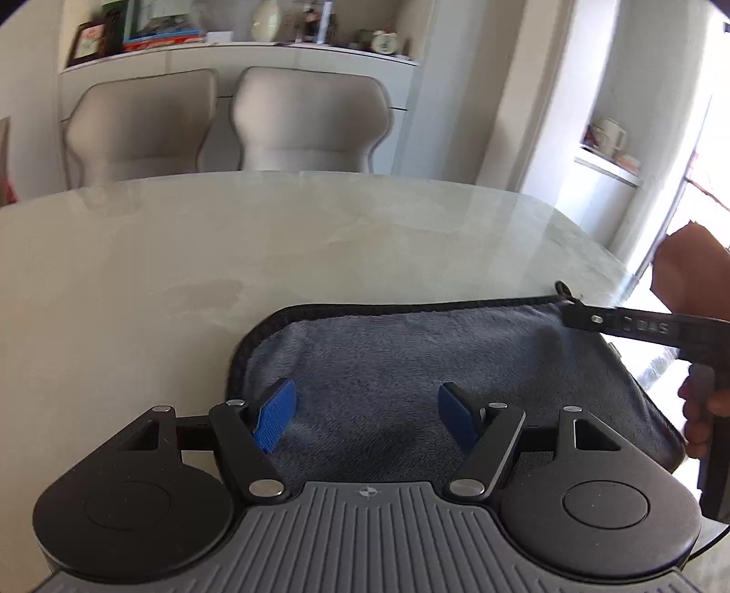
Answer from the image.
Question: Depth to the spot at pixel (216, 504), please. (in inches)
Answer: 2.0 inches

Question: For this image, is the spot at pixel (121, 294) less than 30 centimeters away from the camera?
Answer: Yes

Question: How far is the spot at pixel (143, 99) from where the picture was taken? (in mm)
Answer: 615 millimeters

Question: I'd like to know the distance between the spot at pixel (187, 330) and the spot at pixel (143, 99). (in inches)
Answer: 33.2 inches

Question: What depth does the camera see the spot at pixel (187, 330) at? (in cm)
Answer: 18.1 centimeters

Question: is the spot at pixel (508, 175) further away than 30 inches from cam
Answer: Yes

